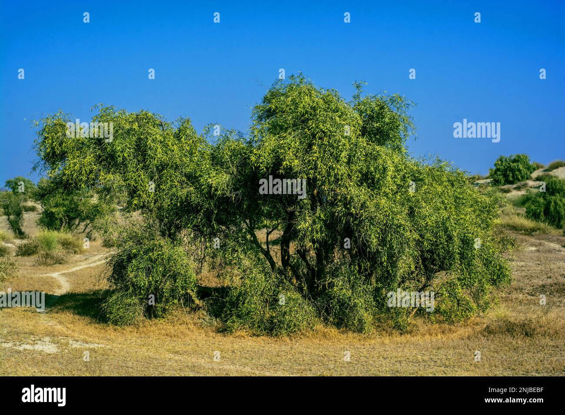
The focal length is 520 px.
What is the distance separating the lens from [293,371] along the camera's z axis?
37.9 feet

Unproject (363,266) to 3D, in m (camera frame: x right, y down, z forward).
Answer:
(2.38, 1.73, 15.26)

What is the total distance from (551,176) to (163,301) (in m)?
40.7

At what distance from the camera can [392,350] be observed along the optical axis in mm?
13633

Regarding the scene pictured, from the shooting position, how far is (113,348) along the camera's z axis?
13750mm

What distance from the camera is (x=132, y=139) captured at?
1708cm

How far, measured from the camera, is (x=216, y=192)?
15.5 meters

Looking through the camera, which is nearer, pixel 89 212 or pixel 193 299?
pixel 193 299

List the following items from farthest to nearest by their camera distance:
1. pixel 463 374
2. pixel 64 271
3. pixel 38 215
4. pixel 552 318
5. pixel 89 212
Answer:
pixel 38 215
pixel 89 212
pixel 64 271
pixel 552 318
pixel 463 374

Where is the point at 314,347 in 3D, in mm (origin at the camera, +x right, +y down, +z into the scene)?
(850, 3728, 13914)

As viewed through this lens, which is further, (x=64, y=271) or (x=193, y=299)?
(x=64, y=271)

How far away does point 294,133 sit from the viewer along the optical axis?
48.0 feet

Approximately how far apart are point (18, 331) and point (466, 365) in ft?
40.5

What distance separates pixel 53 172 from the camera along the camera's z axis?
17.9m

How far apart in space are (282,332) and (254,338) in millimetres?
795

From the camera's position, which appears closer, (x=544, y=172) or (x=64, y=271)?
(x=64, y=271)

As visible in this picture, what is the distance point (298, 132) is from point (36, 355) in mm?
8865

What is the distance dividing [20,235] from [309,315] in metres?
37.2

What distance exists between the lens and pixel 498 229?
2988 cm

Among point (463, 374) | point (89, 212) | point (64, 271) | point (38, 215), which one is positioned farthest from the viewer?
point (38, 215)

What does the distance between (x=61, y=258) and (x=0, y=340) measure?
20321 millimetres

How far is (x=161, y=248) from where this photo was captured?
52.5ft

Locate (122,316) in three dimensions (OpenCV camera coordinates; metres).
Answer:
(-4.89, 3.33, 15.98)
